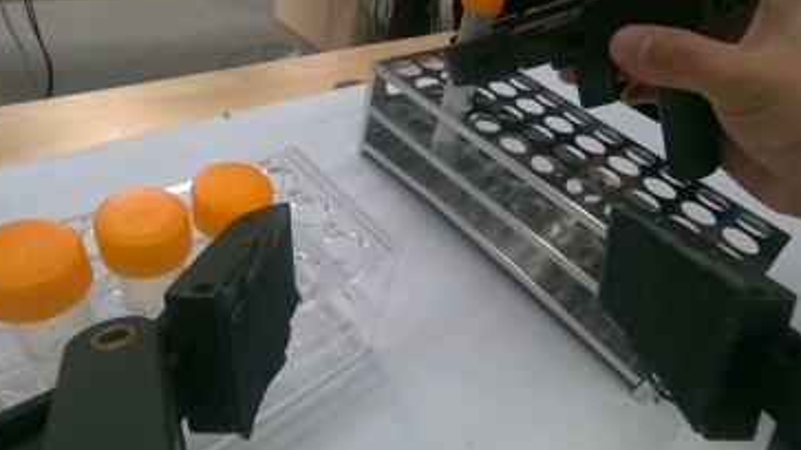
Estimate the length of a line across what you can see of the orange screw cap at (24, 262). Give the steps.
Real size ≈ 2.2 cm
Edge pixels: (9, 222), (45, 317)
Size in pixels = √((45 − 9)² + (317 − 222)²) = 102 px
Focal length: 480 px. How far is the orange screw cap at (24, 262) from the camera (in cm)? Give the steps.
Distance from the camera = focal length × real size ÷ size in pixels = 480 × 2.2 ÷ 102 = 10.4 cm
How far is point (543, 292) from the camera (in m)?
0.27
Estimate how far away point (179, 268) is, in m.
0.12
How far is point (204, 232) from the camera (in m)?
0.12
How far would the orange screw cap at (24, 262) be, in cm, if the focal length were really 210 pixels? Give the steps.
Distance from the camera = focal length × real size ÷ size in pixels = 210 × 2.2 ÷ 102 = 4.5 cm
